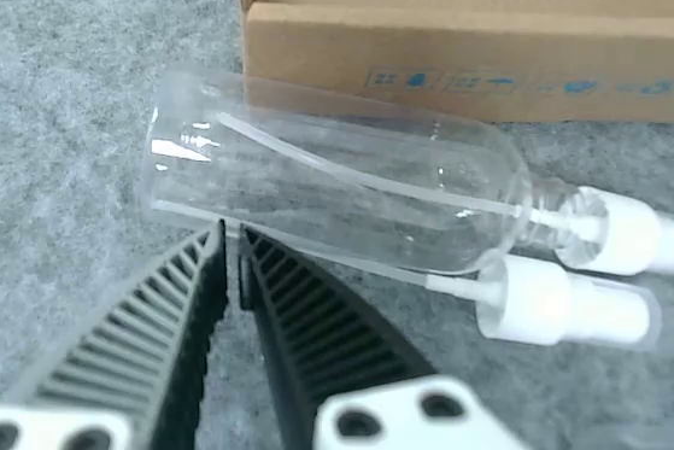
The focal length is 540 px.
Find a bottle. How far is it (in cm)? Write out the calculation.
Pixel: (343, 177)
Edges: (397, 266), (427, 111)
Size in the image = √((427 - 397)² + (266 - 111)²) = 158 px
Actual size ≈ 4.4 cm
Distance from the camera = focal length · actual size / size in the image = 540 · 4.4 / 158 = 15.0 cm
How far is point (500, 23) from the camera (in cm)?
12.4
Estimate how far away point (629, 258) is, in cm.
14.9
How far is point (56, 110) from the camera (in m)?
0.17
